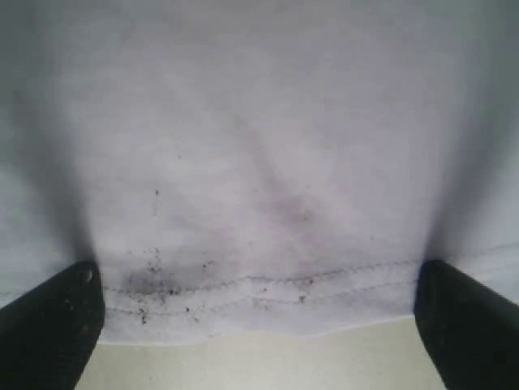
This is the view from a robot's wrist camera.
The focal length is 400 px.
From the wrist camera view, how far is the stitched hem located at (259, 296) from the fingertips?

0.5cm

